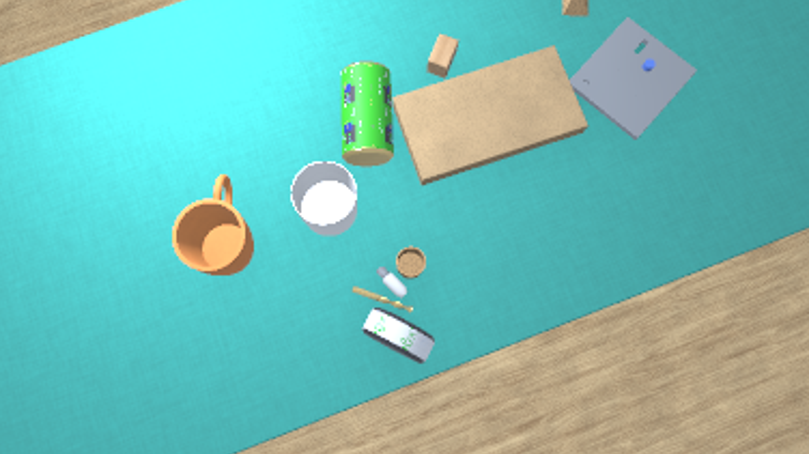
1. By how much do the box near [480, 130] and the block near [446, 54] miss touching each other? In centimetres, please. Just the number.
1.2
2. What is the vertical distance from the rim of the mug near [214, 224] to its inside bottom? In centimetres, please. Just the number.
8.8
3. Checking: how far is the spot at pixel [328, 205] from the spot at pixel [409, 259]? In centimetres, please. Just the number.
12.8
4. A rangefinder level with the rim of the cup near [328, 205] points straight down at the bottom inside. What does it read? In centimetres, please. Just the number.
7.6
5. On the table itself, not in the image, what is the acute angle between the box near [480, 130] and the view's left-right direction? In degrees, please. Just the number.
19
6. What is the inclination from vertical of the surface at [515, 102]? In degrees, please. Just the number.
90
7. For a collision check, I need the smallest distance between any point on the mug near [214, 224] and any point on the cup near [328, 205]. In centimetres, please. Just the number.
6.1
